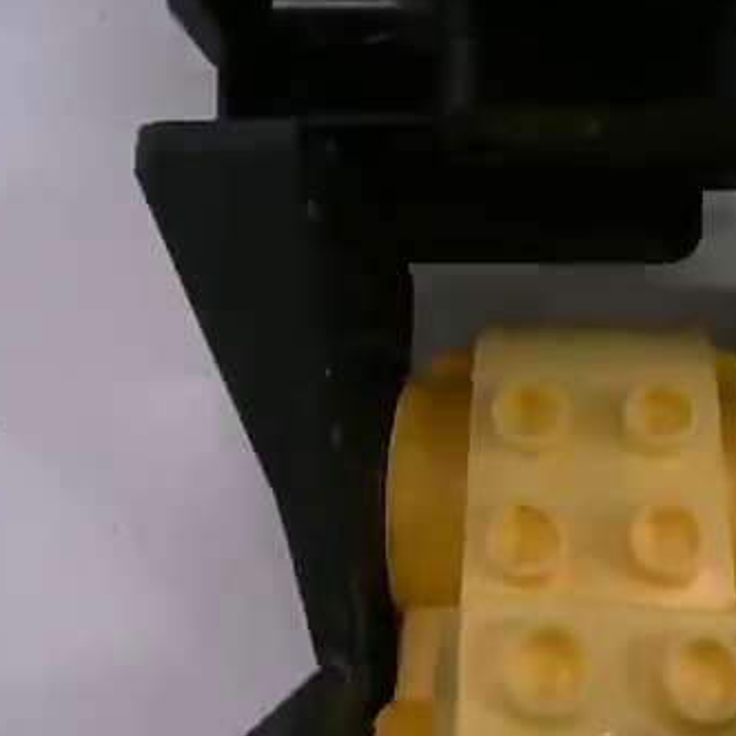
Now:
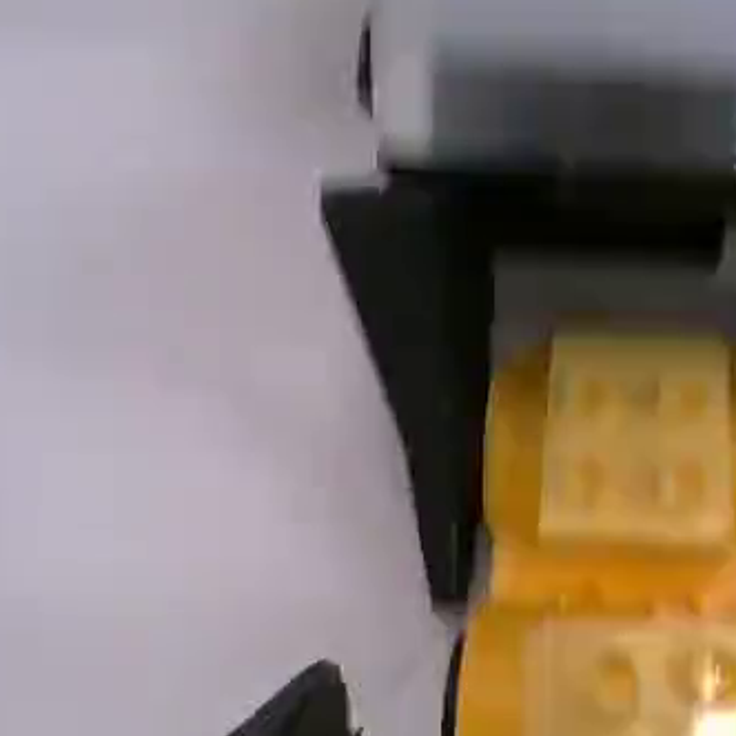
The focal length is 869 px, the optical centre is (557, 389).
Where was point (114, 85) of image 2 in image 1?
out of view
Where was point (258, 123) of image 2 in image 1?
[106, 114]
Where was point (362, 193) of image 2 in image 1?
[173, 139]
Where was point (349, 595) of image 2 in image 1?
[212, 709]
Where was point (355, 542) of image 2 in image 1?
[222, 634]
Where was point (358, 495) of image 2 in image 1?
[225, 571]
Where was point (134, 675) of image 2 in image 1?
out of view
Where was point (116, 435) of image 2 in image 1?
out of view
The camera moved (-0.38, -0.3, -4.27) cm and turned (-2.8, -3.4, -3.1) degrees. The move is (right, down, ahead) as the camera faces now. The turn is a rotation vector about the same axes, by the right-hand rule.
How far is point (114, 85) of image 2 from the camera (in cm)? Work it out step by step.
Same point in image 1: out of view, so can't triangulate
Estimated depth ~ 24.8 cm
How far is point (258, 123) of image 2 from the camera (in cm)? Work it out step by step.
Same point in image 1: (106, 114)
Lens distortion: small
With the camera's turn undone = (106, 114) rotated by (2.8, 3.4, 3.1) degrees = (179, 52)
Shift in x = 179 - 258 = -79 px
Pixels from centre = 179 - 557 = -378 px
Depth = (focal length * move right - pixels from centre * move ahead) / shift = (869 * (-0.38) - (-378) * (-4.27)) / (-79) = (-330.22 - 1614.06) / (-79) = -1944.28 / (-79) = 24.6 cm
